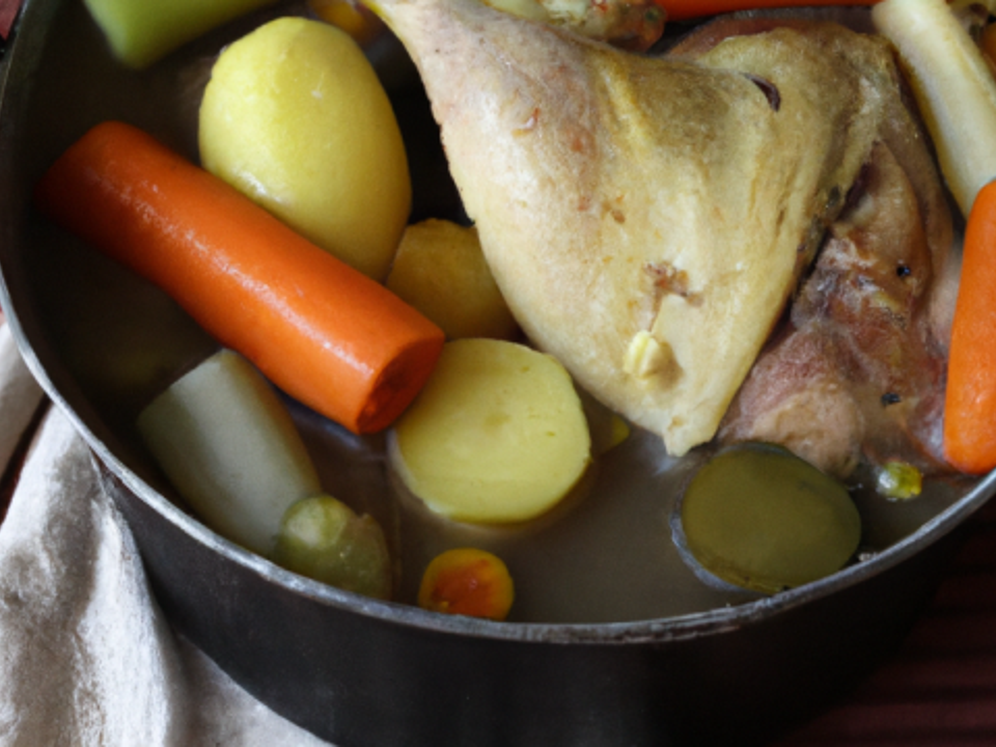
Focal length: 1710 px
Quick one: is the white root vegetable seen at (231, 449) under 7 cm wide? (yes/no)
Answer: Yes.
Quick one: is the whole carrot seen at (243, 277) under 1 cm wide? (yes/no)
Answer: No.
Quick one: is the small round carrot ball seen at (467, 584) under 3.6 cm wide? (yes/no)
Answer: Yes.
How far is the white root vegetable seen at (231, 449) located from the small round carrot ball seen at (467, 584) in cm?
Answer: 6.2
